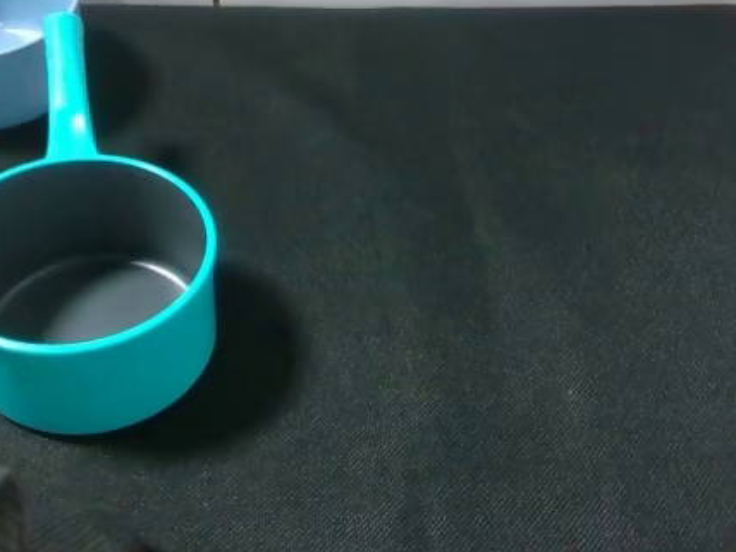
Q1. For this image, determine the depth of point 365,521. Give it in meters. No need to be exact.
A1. Around 0.42 meters.

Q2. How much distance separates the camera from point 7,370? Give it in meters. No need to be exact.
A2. 0.40 meters.

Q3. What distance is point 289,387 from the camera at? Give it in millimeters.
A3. That's 460 millimeters.

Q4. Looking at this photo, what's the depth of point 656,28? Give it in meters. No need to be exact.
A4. The camera is 0.67 meters from point 656,28.

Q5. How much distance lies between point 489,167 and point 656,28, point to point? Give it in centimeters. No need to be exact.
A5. Somewhere around 18 centimeters.

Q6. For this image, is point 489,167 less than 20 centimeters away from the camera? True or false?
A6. False

